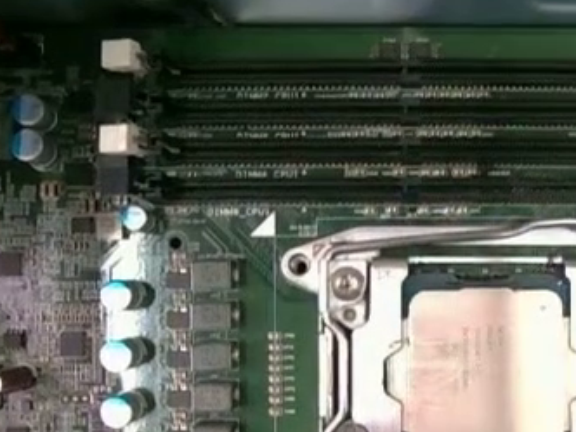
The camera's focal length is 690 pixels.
Input: How far does the camera sit from point <306, 172>?
Output: 182 millimetres
Input: Distance of the cpu at <486, 382> relative to point <538, 278>?
Output: 30 millimetres
Input: Could you work out the distance between point <353, 165> and point <424, 399>?
Output: 63 millimetres
Input: how far is point <405, 417> from point <306, 172> in real life
Output: 68 millimetres
Input: Camera-to-point <538, 278> range?
Output: 167 millimetres
